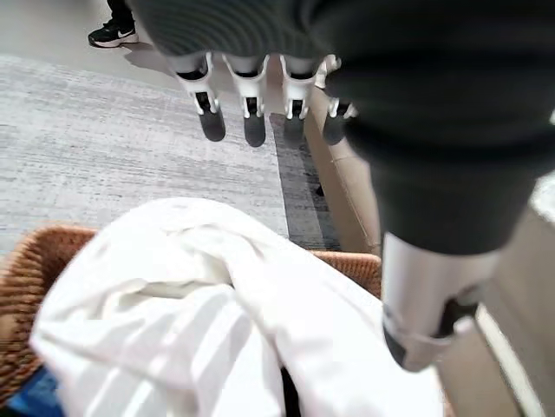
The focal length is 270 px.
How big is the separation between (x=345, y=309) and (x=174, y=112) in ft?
3.10

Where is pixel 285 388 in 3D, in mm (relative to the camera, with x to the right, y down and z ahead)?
(1, 104, 168)

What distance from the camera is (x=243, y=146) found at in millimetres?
931

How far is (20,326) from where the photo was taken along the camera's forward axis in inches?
9.31

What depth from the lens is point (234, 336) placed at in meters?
0.16

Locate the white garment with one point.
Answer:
(191, 304)

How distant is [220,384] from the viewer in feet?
0.48

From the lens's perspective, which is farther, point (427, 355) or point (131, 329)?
point (131, 329)

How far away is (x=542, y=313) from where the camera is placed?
274 mm

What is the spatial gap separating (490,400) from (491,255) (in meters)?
0.31

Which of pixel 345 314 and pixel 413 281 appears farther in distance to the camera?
pixel 345 314

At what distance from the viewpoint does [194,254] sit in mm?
216

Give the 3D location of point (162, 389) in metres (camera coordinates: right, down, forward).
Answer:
(-0.065, 0.091, 0.146)

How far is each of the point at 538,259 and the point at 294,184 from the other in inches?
24.77

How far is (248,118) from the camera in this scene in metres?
0.17

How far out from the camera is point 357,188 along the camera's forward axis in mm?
521

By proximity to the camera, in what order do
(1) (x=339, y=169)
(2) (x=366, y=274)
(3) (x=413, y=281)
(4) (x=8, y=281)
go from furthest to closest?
1. (1) (x=339, y=169)
2. (2) (x=366, y=274)
3. (4) (x=8, y=281)
4. (3) (x=413, y=281)
